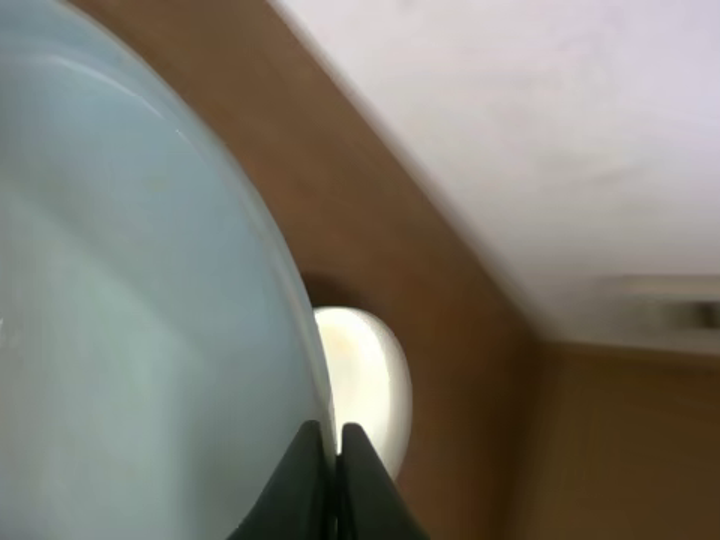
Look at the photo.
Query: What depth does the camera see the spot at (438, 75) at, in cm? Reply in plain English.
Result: Along the camera's viewing axis, the spot at (438, 75) is 39.6cm out.
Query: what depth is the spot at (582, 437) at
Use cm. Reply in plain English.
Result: The spot at (582, 437) lies at roughly 69.3cm from the camera.
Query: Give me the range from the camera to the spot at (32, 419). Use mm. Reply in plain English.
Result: The spot at (32, 419) is at a depth of 118mm.
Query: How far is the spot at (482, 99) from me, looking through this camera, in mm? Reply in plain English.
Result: The camera sees the spot at (482, 99) at a depth of 405mm.
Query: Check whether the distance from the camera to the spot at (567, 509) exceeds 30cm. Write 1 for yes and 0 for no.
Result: 1
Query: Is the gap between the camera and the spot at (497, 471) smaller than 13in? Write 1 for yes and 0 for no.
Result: 0
